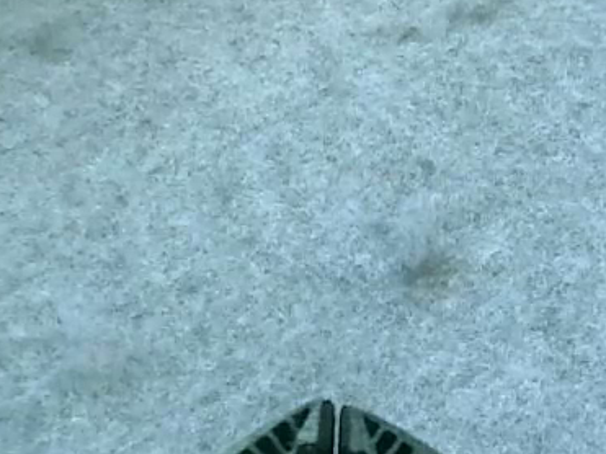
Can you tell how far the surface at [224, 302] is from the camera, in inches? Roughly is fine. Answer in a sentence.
From where the picture was taken, the surface at [224, 302] is about 8 in away.
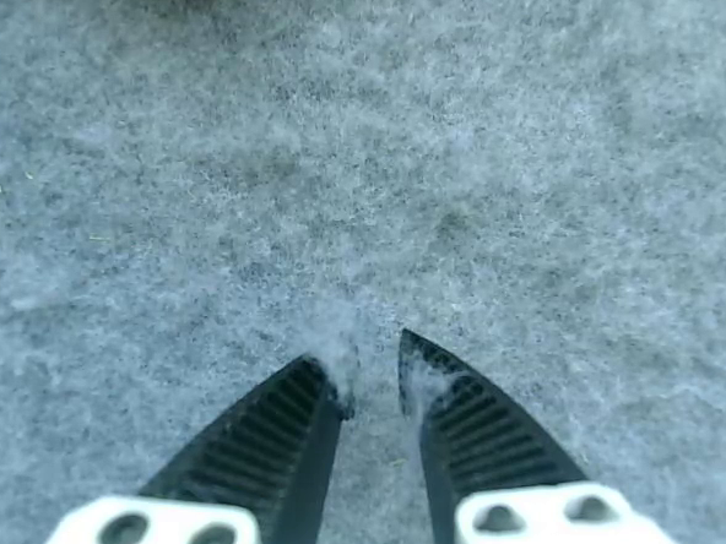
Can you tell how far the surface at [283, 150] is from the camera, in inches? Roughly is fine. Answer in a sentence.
From where the picture was taken, the surface at [283, 150] is about 5 in away.
